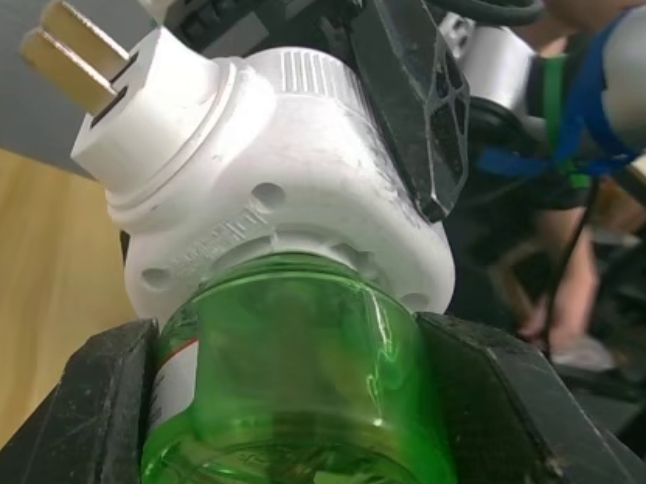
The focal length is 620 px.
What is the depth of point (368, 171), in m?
0.096
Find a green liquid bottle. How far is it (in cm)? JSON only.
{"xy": [300, 413], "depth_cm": 6.9}
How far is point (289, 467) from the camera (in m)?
0.073
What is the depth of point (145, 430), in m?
0.080
